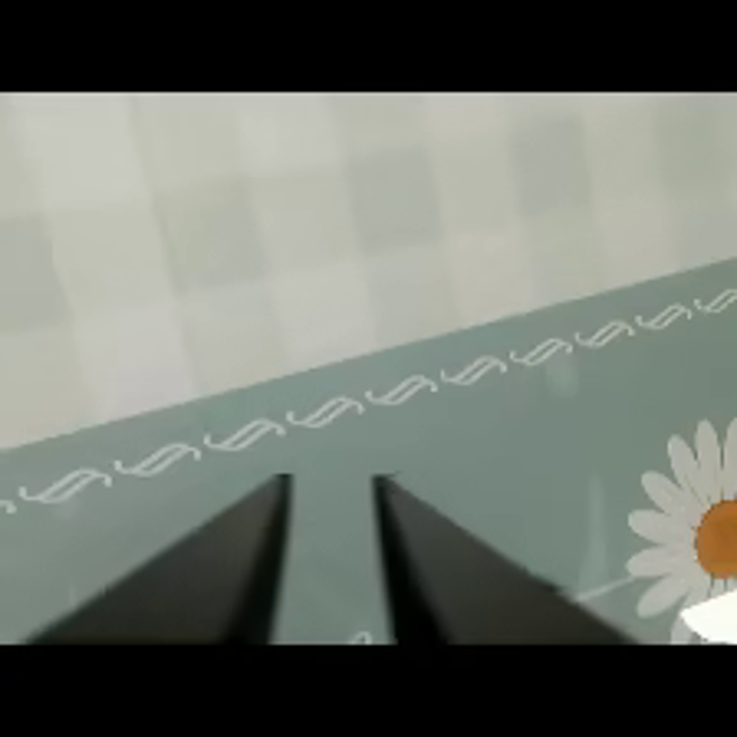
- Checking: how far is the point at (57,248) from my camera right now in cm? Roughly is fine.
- around 29 centimetres
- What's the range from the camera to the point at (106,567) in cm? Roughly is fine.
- around 30 centimetres
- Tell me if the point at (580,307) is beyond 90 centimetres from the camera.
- no
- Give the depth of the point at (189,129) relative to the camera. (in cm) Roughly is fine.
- around 30 centimetres
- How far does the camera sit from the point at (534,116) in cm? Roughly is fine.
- around 35 centimetres
